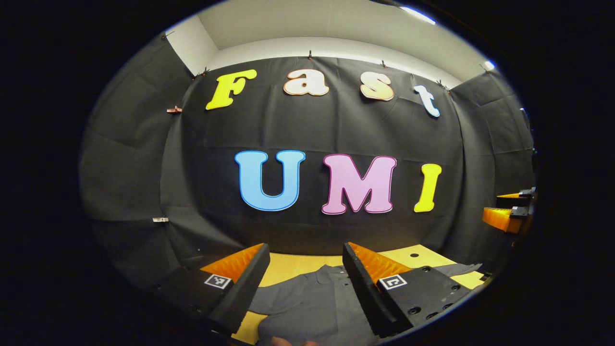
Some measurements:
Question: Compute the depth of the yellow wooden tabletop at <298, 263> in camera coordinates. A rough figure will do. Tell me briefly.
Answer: The depth is 674 mm.

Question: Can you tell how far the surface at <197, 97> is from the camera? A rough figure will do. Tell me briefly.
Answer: Depth: 667 mm.

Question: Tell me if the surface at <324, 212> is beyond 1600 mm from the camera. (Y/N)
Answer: N

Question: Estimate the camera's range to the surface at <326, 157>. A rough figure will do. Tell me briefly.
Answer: Around 690 mm.

